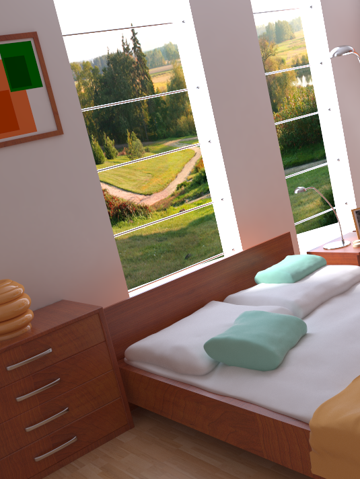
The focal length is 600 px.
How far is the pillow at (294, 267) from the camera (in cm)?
336.4
